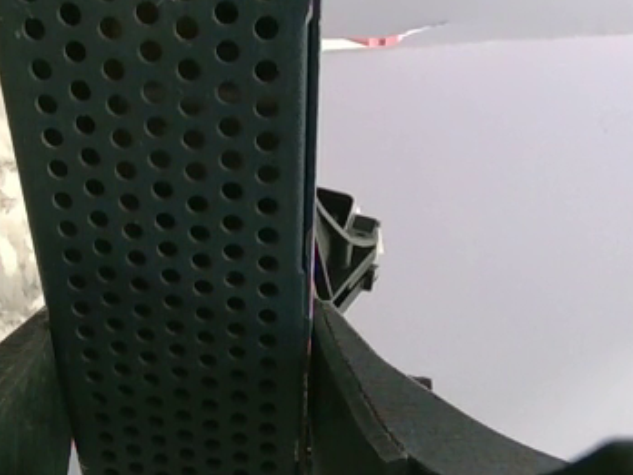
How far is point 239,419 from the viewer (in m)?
0.123

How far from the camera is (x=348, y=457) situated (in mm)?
89

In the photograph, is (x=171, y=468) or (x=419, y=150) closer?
(x=171, y=468)

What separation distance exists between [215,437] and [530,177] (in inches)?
31.35

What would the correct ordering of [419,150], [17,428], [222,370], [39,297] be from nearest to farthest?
1. [17,428]
2. [222,370]
3. [39,297]
4. [419,150]

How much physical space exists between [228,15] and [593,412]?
0.803m

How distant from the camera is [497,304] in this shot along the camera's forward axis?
836 millimetres

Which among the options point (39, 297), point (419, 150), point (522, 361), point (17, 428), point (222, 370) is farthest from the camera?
point (419, 150)

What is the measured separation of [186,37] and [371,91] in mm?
837

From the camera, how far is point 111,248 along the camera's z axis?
10.7 cm

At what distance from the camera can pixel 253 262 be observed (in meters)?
0.107

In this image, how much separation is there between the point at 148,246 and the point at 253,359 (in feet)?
0.085

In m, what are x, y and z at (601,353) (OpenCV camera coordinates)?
(0.305, 0.126, 0.816)

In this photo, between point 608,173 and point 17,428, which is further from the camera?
point 608,173

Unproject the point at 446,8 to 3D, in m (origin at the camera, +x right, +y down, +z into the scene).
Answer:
(0.151, -0.270, 0.861)

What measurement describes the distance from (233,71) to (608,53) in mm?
901

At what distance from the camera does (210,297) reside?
0.110 m

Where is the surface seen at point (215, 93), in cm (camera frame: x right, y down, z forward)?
(-1.4, -1.9, 9.4)

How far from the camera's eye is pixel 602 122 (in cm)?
87.7

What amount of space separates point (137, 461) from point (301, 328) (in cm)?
4.3

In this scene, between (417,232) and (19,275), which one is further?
(417,232)

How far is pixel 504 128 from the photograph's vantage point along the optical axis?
885 mm

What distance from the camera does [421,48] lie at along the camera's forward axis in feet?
3.012
